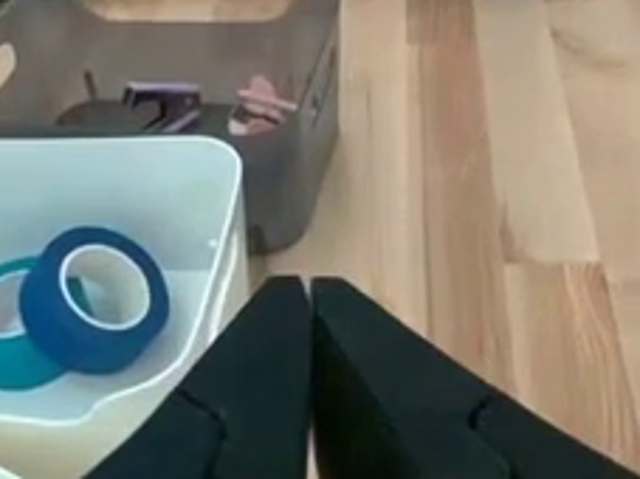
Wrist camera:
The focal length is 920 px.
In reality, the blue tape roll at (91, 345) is 62 mm wide.
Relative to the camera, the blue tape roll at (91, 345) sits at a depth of 377 mm.
